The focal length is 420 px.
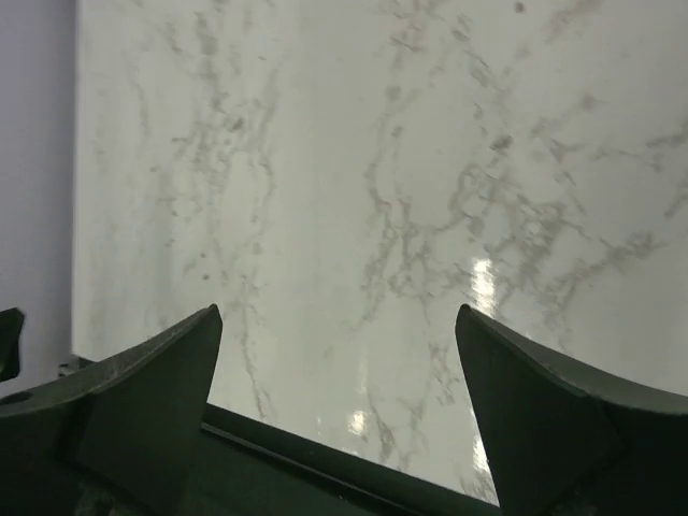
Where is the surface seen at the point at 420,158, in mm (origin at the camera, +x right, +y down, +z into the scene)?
(56, -71, 298)

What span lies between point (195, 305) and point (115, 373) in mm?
415

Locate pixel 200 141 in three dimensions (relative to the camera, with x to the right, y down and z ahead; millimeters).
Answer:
(-163, -135, 481)

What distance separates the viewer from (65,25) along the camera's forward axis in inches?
30.26

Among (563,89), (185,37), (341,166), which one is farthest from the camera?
(185,37)

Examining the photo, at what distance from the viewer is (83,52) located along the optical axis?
0.72m

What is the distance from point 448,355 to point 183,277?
34.3 cm

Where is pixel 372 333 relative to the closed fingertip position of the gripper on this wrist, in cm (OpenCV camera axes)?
(2.5, 3.7, 17.4)

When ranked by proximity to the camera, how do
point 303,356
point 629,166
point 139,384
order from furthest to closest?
point 303,356 > point 629,166 > point 139,384

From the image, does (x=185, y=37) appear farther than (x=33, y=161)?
No

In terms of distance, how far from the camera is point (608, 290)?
0.735 ft

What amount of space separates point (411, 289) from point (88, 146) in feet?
2.15

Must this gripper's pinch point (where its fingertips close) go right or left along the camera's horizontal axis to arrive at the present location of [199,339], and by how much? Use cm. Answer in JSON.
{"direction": "left", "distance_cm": 4.2}

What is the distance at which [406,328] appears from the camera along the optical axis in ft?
1.00

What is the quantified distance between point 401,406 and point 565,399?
0.24 metres

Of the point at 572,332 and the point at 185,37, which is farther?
the point at 185,37

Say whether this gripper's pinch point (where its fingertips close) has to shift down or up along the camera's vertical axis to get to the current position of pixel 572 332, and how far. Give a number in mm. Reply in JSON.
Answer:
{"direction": "down", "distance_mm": 21}

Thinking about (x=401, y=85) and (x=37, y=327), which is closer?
(x=401, y=85)

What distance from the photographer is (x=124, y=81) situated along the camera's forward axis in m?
0.61

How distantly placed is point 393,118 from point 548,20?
113 millimetres

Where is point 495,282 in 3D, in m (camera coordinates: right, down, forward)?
(0.096, 0.015, 0.264)

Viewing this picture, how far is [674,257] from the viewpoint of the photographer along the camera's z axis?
8.12 inches

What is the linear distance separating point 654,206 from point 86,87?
0.82 metres

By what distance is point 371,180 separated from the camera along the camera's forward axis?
325 mm

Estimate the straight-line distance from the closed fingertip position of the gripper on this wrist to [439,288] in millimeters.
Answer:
155

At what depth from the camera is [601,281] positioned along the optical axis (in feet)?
0.74

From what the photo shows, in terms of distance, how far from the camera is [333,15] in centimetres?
35.2
